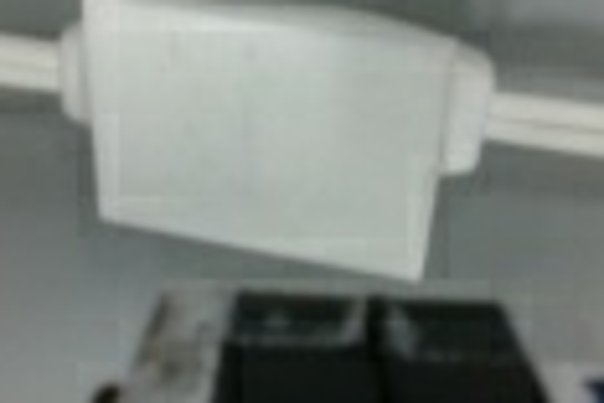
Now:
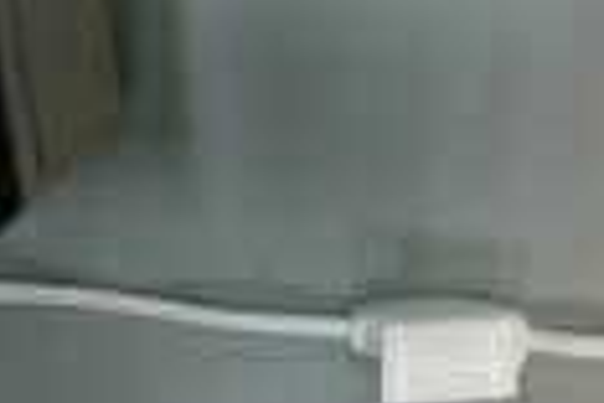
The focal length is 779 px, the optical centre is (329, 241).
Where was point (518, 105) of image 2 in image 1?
out of view
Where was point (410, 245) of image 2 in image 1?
out of view
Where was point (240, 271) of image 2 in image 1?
out of view
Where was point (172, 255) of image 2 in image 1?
out of view
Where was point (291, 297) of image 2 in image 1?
out of view
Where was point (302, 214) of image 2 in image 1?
out of view
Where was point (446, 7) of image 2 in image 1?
out of view
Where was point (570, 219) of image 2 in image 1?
out of view
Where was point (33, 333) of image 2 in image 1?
out of view
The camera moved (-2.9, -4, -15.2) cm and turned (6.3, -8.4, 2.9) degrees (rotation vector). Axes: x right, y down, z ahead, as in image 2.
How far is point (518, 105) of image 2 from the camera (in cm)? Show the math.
In image 1: out of view, so can't triangulate
Depth ≈ 23.9 cm
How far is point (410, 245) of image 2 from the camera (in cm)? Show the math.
In image 1: out of view, so can't triangulate
Depth ≈ 26.1 cm
